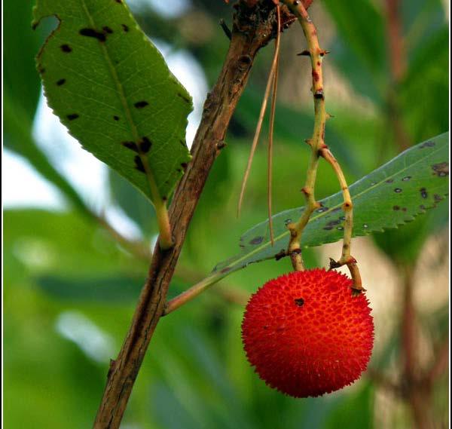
Prompt: How long would a straight line from the fruit stem located at (347, 223) to the green leaf located at (370, 205) be?
Response: About 0.6 in

Prompt: What's the length of the vector from the thin twig located at (271, 127) to the strawberry tree fruit located at (308, 333)?
Response: About 1.2 in

Prompt: distance camera the fruit stem located at (347, 223)
Response: About 7.2 in

Prompt: Tell me the distance from the viewpoint to the green leaf located at (370, 205).
Response: About 7.8 in

Prompt: What depth would a depth sensor at the camera report for the strawberry tree fruit located at (308, 333)?
Response: About 7.2 in

Prompt: For this image, determine the depth of point (170, 167).
Response: About 7.1 in

